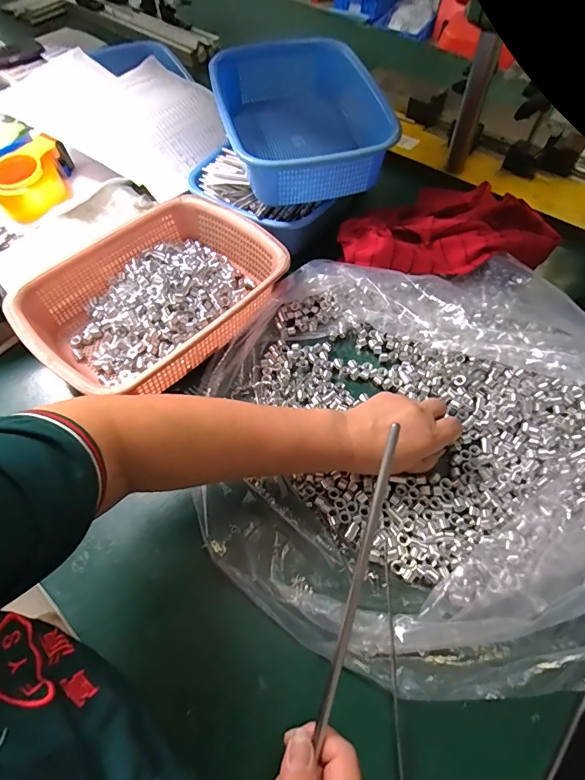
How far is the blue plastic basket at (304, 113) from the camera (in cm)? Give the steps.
Opposite edges: (222, 122), (399, 122)
Physical size ≈ 24.6 cm
Size in the image = 399 - 222 = 177 px
Focal length ≈ 420 px
Distance = focal length × physical size / size in the image = 420 × 24.6 / 177 = 58.4 cm
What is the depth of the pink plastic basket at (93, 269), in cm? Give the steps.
Opposite edges: (50, 370), (250, 220)
Physical size ≈ 30.5 cm
Size in the image = √((250 - 50)² + (370 - 220)²) = 250 px
Distance = focal length × physical size / size in the image = 420 × 30.5 / 250 = 51.2 cm
